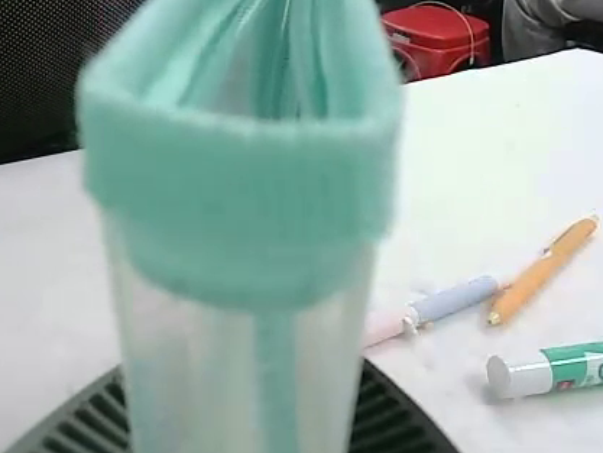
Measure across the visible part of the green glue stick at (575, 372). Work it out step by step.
Real span ≈ 2.0 cm
Edge pixels: (572, 345), (578, 388)
Apparent span = √((578 - 572)² + (388 - 345)²) = 43 px
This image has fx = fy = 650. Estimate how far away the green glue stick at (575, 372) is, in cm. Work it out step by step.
Distance = focal length × real span / apparent span = 650 × 2.0 / 43 = 30.2 cm
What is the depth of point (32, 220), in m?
0.422
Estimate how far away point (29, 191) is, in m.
0.450
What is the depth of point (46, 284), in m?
0.369
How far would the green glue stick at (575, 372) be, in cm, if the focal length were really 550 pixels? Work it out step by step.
Distance = focal length × real span / apparent span = 550 × 2.0 / 43 = 25.6 cm
